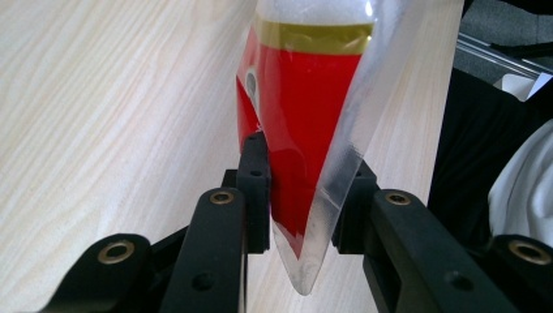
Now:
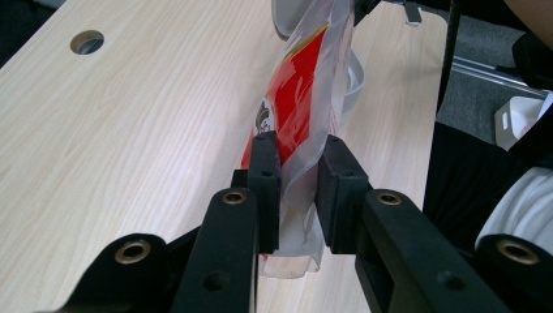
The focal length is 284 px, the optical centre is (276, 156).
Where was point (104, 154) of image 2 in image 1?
[15, 38]
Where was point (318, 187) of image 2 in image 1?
moved
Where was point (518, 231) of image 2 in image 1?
[545, 179]
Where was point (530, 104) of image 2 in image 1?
[521, 83]
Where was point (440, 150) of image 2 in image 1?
[451, 92]
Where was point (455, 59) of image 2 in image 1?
hidden
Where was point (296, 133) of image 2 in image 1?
moved
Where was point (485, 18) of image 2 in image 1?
out of view
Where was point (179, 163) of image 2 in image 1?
[125, 60]
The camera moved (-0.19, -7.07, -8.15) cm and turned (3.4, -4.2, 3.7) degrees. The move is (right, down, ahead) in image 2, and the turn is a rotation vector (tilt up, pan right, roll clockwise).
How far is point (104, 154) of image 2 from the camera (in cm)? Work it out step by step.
In image 1: (15, 38)
Lens distortion: small
Corrected for the turn = (15, 38) rotated by (-3.4, 4.2, -3.7) degrees = (50, 79)
Parallax in y = 79 - 154 = -75 px
Pixels from centre = 79 - 156 = -77 px
Depth = (focal length · move down - pixels from centre · move ahead) / parallax = (284 · (-7.07) - (-77) · (-8.15)) / (-75) = (-2007.88 - 627.55) / (-75) = -2635.43 / (-75) = 35.1 cm
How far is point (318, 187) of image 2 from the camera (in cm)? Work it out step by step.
In image 1: it moved, so can't triangulate
Depth ≈ 10.1 cm
